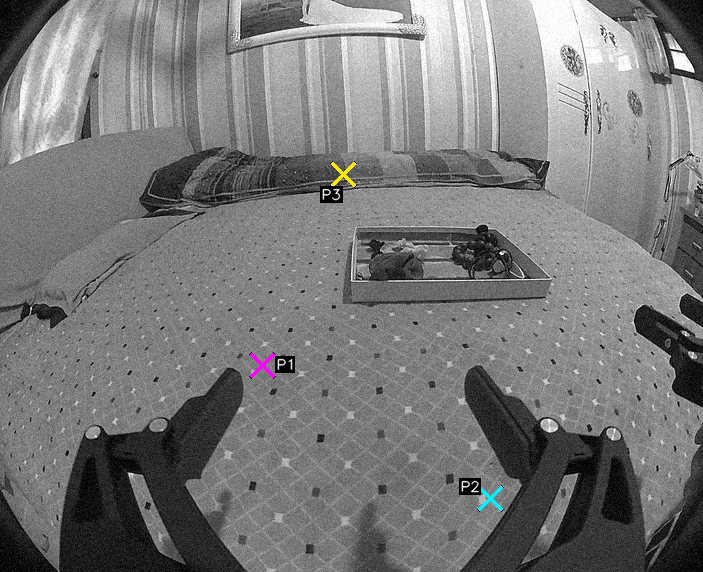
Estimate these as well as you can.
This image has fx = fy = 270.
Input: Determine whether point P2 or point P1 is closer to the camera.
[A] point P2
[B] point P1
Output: [A]
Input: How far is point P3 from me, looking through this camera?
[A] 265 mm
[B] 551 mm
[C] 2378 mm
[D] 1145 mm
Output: [D]
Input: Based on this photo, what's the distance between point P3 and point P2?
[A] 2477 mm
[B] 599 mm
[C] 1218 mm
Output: [C]
